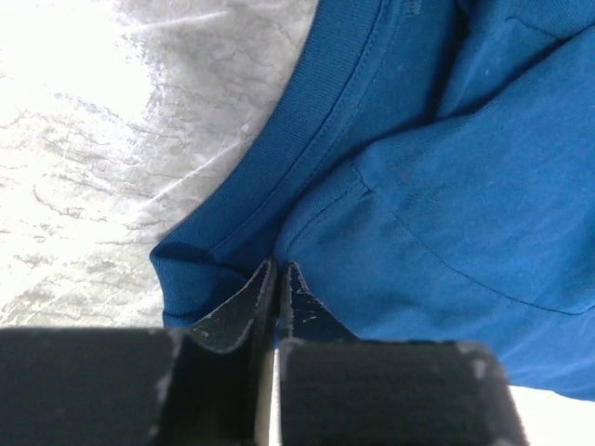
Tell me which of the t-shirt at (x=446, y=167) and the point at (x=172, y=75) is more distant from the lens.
the t-shirt at (x=446, y=167)
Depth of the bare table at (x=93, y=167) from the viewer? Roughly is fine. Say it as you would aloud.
twelve centimetres
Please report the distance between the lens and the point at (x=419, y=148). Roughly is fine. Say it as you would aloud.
thirteen centimetres
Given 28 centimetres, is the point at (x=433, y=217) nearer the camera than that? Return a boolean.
true
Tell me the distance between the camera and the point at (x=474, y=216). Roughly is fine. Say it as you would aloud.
sixteen centimetres
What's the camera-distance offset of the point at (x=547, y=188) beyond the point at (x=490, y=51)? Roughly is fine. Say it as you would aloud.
three centimetres
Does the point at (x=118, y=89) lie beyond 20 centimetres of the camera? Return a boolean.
false
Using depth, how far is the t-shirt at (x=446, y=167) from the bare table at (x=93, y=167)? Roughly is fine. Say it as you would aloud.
thirteen centimetres
